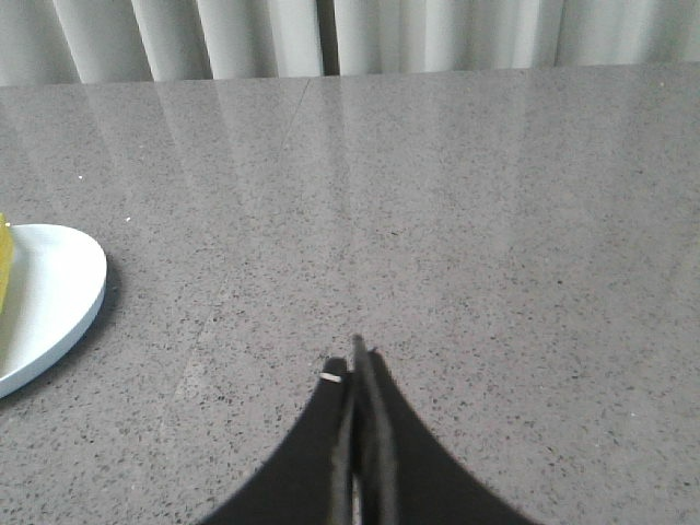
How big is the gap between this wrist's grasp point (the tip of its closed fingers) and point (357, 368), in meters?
0.012

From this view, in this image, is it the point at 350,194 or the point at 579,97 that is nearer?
the point at 350,194

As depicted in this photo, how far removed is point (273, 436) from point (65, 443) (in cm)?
11.4

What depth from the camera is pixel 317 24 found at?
71.9 centimetres

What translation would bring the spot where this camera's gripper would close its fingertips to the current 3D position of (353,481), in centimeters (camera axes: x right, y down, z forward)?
(-0.2, 0.7, -2.7)

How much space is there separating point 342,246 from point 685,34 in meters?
0.551

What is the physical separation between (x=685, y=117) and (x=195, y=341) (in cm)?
51.8

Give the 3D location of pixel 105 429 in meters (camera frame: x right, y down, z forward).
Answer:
(-0.133, 0.099, 0.299)

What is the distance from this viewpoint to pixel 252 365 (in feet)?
1.075

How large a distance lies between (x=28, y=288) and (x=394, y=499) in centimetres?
41.2

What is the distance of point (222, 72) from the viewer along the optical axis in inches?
29.53

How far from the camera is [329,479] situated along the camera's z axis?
0.231 feet

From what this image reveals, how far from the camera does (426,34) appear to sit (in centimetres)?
68.9

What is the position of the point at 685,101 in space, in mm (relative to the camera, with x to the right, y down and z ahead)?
(359, -158, 576)

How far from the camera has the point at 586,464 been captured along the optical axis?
0.863 feet

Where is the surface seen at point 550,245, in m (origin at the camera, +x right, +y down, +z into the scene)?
(0.151, -0.003, 0.400)

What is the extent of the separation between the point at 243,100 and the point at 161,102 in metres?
0.107

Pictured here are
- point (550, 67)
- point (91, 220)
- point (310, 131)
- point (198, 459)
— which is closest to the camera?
point (198, 459)

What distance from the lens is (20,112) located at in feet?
2.277

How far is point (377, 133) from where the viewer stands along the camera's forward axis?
0.571m

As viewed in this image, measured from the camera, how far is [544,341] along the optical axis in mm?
326

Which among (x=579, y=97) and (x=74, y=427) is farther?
(x=579, y=97)

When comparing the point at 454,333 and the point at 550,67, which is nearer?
the point at 454,333

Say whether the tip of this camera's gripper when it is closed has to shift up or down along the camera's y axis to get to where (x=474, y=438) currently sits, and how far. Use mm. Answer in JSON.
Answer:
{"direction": "down", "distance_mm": 65}

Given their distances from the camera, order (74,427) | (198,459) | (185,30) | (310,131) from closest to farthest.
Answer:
(198,459) < (74,427) < (310,131) < (185,30)

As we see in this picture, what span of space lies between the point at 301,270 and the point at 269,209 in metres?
0.093

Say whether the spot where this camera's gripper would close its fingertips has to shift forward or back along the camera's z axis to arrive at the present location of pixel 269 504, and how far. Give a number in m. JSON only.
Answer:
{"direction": "back", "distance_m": 0.052}
